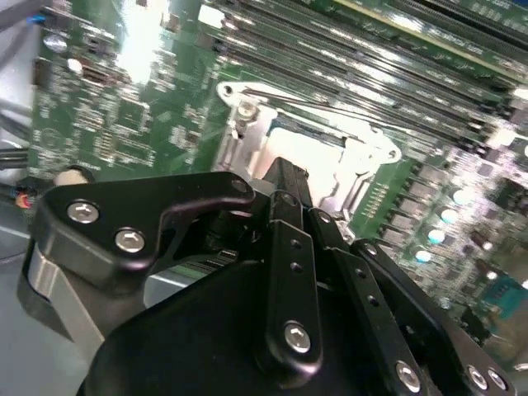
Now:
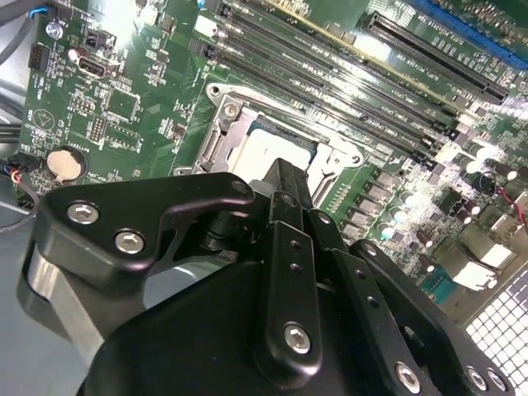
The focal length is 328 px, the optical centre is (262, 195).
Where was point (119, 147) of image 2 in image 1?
[130, 162]
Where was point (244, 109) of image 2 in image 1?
[261, 107]
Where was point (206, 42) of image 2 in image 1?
[214, 38]
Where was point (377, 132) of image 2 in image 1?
[414, 120]
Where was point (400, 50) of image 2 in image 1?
[434, 24]
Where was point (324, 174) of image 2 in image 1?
[357, 174]
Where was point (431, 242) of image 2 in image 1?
[489, 244]
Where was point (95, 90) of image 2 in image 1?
[101, 102]
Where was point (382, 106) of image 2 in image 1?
[417, 91]
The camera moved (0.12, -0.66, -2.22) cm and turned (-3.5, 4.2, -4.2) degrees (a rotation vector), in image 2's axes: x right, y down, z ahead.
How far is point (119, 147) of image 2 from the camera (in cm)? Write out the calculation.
Same point in image 1: (130, 162)
Lens distortion: small
Without the rotation = (130, 162) rotated by (3.5, -4.2, 4.2) degrees = (103, 129)
Disparity in y = 129 - 147 = -18 px
Pixels from centre = 129 - 195 = -66 px
Depth = (focal length * move down - pixels from centre * move ahead) / disparity = (328 * (-0.66) - (-66) * (-2.22)) / (-18) = (-216.48 - 146.52) / (-18) = -363 / (-18) = 20.2 cm
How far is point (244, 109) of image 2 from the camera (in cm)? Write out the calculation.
Same point in image 1: (261, 107)
Lens distortion: small
Without the rotation = (261, 107) rotated by (3.5, -4.2, 4.2) degrees = (244, 84)
Disparity in y = 84 - 109 = -25 px
Pixels from centre = 84 - 195 = -111 px
Depth = (focal length * move down - pixels from centre * move ahead) / disparity = (328 * (-0.66) - (-111) * (-2.22)) / (-25) = (-216.48 - 246.42) / (-25) = -462.9 / (-25) = 18.5 cm
